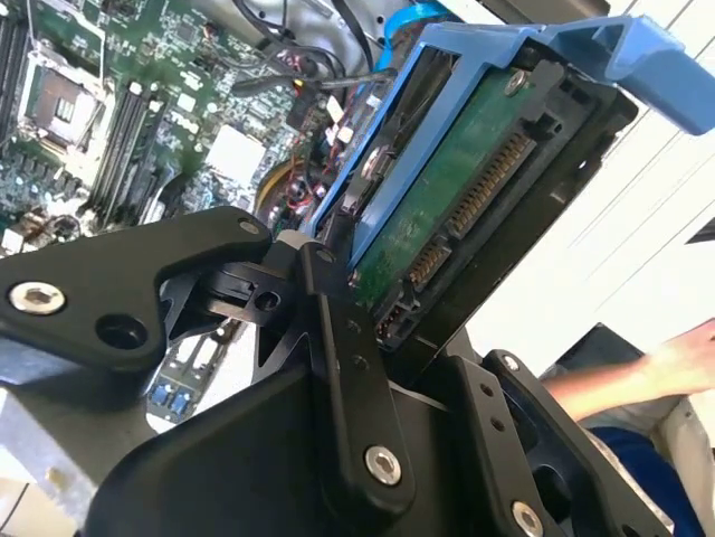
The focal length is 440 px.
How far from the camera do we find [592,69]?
0.087 metres

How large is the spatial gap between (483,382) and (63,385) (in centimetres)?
8.2

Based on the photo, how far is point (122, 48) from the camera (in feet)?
1.300

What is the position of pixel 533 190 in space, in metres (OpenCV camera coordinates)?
(0.038, -0.016, 0.094)

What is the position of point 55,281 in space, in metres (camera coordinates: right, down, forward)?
(-0.048, 0.002, 0.069)

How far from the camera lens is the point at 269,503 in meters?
0.061

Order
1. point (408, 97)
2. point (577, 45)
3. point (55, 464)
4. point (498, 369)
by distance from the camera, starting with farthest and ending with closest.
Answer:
1. point (408, 97)
2. point (498, 369)
3. point (577, 45)
4. point (55, 464)

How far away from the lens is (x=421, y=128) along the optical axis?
0.434ft

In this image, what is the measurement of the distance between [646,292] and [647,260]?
0.184ft

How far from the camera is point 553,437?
102mm

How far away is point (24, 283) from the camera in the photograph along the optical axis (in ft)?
0.217

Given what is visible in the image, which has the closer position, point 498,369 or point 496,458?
point 496,458

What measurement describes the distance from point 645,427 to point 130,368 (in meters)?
1.289

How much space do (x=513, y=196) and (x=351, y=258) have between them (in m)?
0.056

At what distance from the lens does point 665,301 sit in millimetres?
553

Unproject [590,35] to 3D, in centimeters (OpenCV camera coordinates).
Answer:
(4.5, -4.4, 8.3)

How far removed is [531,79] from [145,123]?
42.2 centimetres

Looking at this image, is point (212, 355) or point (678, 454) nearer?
point (212, 355)

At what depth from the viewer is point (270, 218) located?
402 millimetres

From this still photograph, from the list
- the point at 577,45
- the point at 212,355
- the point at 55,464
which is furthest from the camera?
the point at 212,355

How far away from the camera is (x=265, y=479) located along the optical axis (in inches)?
2.51

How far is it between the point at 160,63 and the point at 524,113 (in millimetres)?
407
